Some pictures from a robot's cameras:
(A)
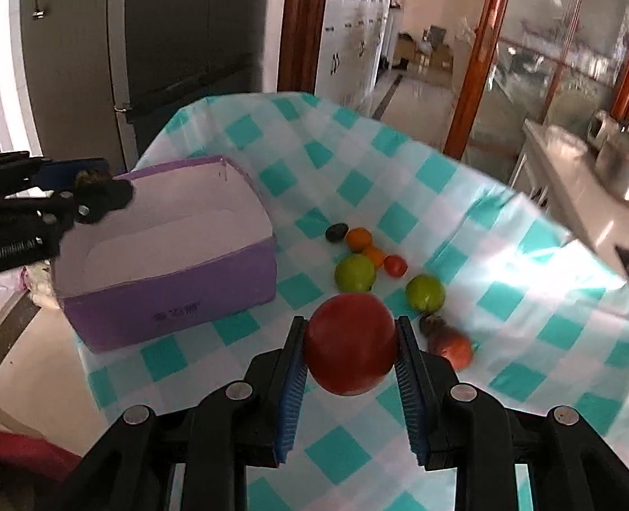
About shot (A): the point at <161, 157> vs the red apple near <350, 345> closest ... The red apple near <350, 345>
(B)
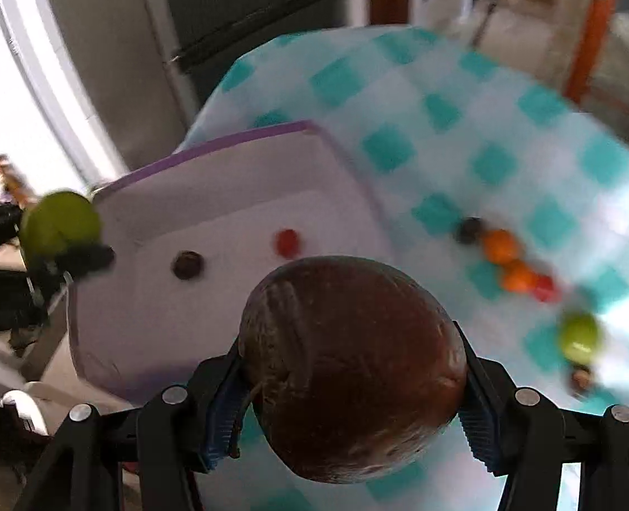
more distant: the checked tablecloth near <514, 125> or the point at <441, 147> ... The point at <441, 147>
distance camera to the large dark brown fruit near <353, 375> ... 77 mm
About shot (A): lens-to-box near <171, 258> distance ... 547 mm
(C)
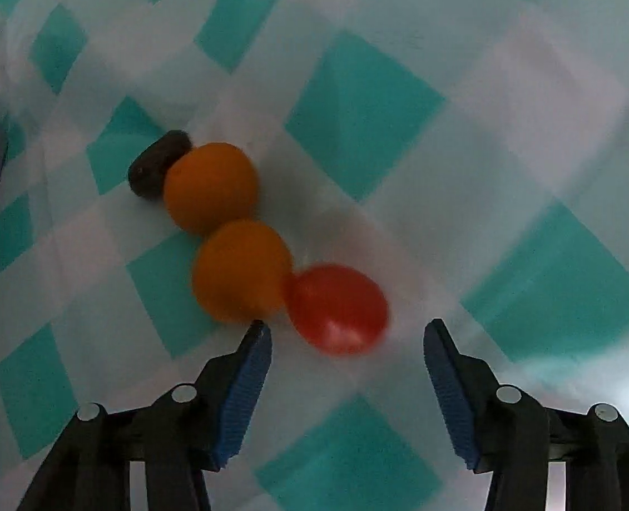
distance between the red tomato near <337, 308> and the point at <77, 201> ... 159 mm
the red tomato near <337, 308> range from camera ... 112 mm
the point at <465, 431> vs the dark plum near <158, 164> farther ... The dark plum near <158, 164>
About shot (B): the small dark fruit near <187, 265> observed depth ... 416 mm
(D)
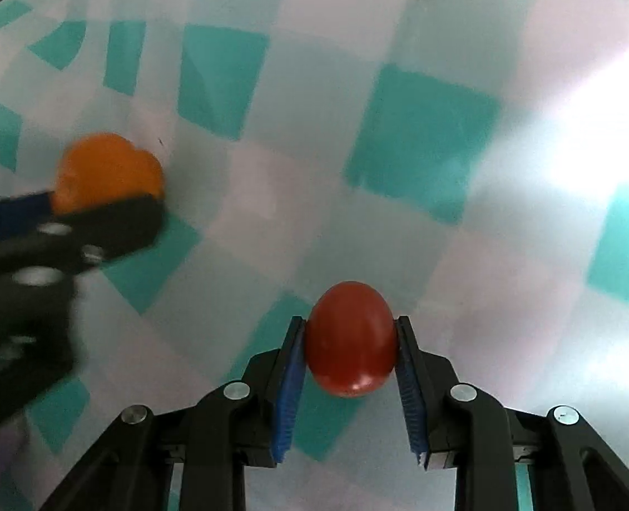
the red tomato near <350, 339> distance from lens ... 100 mm
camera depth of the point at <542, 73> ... 85 mm
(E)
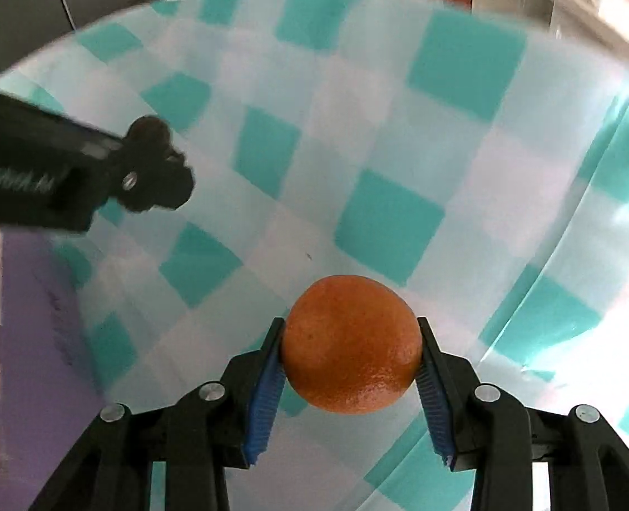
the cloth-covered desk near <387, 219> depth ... 209 mm
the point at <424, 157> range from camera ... 188 mm
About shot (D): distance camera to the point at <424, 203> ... 126 mm
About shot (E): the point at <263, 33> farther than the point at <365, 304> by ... 126 mm
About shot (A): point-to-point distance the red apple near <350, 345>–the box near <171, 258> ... 508 mm
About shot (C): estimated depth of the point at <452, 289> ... 121 mm
